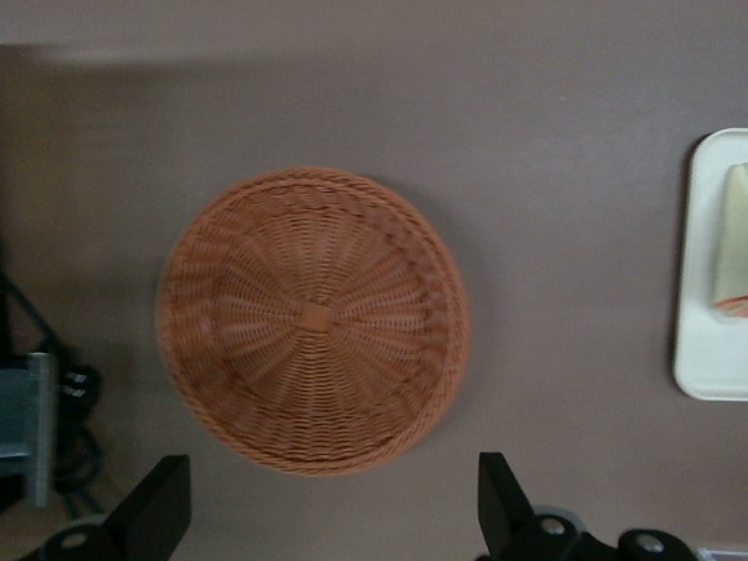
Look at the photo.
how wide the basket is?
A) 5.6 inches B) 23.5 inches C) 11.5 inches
C
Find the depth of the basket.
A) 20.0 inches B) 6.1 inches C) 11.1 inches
A
